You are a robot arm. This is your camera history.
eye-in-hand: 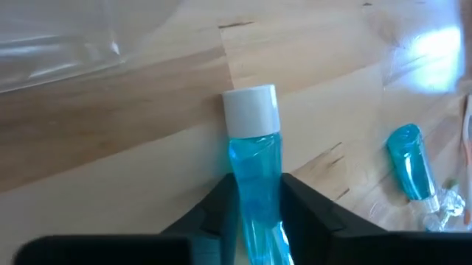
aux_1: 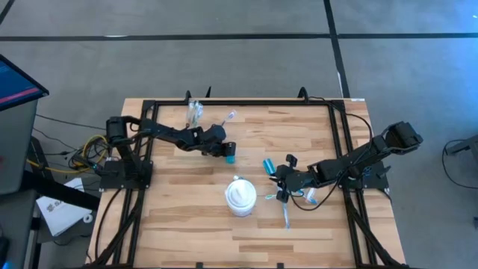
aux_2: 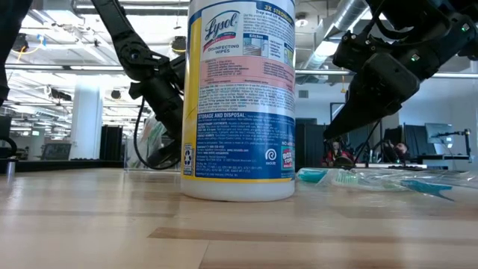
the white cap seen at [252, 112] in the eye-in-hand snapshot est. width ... 1.9 cm
